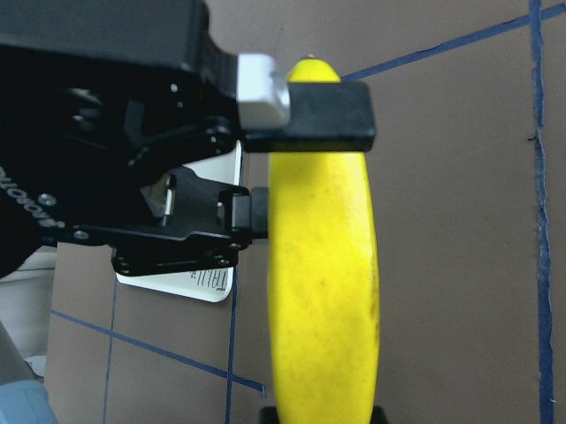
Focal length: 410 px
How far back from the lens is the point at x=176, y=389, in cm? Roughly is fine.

68cm

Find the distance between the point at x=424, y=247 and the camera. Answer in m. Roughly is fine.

0.41m

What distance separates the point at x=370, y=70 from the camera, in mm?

482mm

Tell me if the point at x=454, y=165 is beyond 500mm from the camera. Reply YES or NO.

NO

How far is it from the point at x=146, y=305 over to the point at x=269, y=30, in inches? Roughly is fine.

21in

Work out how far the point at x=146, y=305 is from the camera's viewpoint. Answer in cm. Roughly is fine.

78cm

